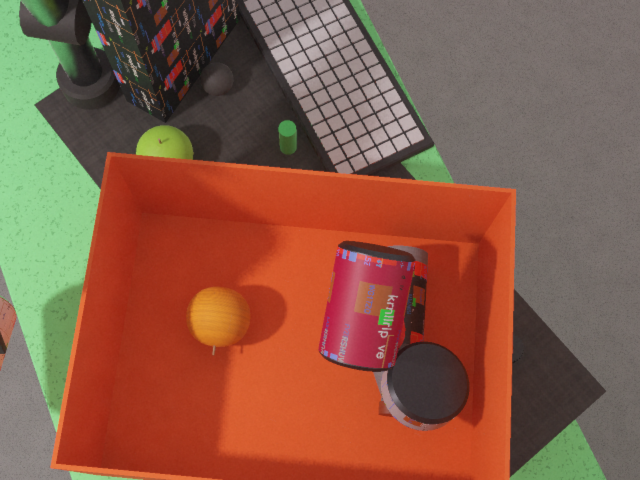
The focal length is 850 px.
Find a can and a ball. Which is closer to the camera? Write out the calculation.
Can: pixel (425, 386), depth ≈ 84.0 cm
Ball: pixel (216, 79), depth ≈ 100.5 cm
Compare the depths: 84.0 < 100.5
Closer to the camera: can
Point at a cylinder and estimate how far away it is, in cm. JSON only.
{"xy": [287, 137], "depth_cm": 97.0}
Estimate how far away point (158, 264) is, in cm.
97.1
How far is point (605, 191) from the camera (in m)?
1.96
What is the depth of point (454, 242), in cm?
98.5
